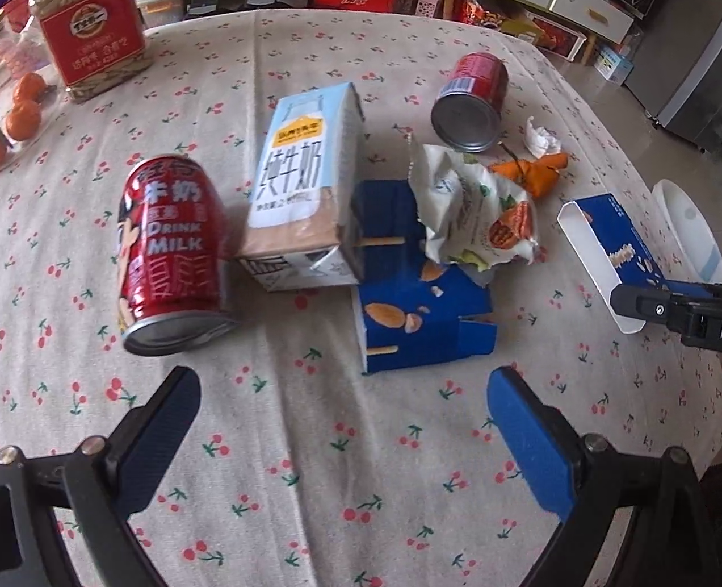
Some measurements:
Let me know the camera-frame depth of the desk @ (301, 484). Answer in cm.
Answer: 13.7 cm
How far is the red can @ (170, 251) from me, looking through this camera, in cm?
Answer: 11.8 cm
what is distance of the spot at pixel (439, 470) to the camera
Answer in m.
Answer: 0.152 m
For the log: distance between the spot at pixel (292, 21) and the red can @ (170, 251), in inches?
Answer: 12.3 in
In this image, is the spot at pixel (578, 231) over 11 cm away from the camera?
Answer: Yes
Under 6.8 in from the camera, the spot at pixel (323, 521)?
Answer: Yes
